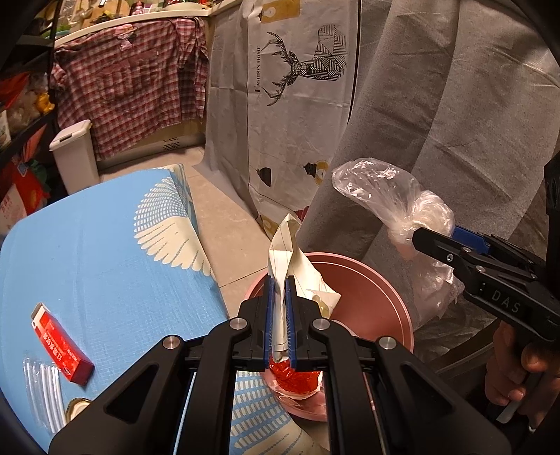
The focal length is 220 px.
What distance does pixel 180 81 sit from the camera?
80.0cm

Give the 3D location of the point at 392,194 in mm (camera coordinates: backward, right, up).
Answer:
(-157, 91, 27)

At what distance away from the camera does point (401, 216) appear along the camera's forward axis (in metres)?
0.16

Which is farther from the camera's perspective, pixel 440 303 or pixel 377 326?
pixel 377 326

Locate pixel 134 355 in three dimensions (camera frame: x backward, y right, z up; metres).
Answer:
(-0.150, -0.146, -0.128)

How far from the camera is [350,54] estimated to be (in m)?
0.27

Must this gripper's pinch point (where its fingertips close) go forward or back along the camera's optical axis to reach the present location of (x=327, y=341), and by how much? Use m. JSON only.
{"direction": "back", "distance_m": 0.060}

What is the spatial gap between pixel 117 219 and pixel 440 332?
0.58 meters

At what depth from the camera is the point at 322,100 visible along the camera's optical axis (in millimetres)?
362

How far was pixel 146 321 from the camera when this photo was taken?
180 mm

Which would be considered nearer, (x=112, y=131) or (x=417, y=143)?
(x=417, y=143)

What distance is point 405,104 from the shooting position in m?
0.24

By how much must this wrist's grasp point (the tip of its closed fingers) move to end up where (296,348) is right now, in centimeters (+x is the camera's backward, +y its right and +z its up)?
(6.2, 0.6, -0.8)

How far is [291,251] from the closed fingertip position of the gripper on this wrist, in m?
0.02

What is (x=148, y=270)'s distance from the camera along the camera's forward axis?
225 millimetres

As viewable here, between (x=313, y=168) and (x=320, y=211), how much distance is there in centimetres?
12.9

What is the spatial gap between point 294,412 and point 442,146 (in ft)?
1.58

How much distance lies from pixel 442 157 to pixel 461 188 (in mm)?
52

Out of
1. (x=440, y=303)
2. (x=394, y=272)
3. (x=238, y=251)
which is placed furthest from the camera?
(x=238, y=251)

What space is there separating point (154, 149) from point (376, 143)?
3.878 ft

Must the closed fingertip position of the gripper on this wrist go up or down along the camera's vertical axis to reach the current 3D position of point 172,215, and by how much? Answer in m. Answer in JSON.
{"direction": "up", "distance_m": 0.054}

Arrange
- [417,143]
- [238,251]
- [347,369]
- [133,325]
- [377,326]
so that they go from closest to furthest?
[347,369]
[133,325]
[417,143]
[377,326]
[238,251]

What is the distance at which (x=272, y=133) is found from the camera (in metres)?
0.49

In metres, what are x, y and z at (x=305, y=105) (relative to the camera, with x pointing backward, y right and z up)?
(-0.392, 0.052, 0.253)

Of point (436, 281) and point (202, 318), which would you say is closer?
point (436, 281)

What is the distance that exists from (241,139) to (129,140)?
677 mm

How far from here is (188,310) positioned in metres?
0.20
